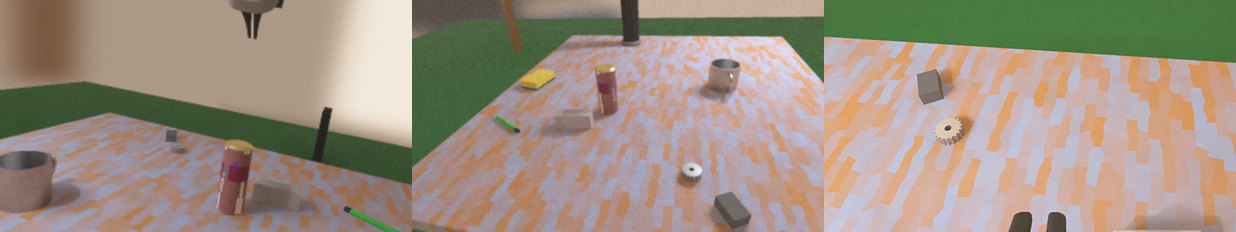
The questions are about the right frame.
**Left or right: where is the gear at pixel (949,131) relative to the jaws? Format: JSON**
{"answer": "left"}

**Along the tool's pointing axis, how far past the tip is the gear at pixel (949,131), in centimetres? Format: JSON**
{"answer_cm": 38.1}

